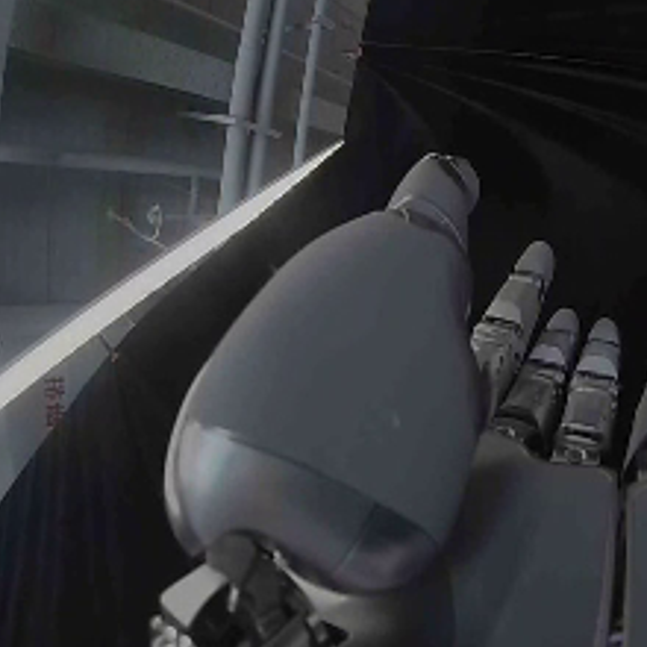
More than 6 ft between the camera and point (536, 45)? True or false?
false

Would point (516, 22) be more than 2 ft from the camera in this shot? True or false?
true

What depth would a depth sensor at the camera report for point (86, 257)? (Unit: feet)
7.4 ft, roughly.

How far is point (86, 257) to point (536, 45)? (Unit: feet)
Looks like 8.2 ft.

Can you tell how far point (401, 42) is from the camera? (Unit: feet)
Point (401, 42) sits about 4.3 ft away.

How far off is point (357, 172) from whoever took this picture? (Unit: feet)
I'd estimate 4.6 ft.

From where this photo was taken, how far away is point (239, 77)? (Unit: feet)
Looks like 6.9 ft.

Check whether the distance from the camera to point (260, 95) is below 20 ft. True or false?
true

